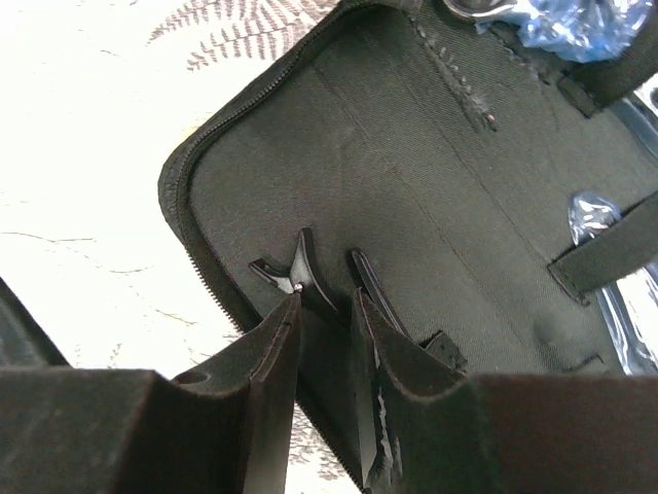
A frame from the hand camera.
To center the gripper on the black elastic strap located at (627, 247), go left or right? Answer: Confirmed: right.
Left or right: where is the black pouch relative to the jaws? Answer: right
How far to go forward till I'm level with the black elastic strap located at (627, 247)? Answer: About 7 mm along the axis.
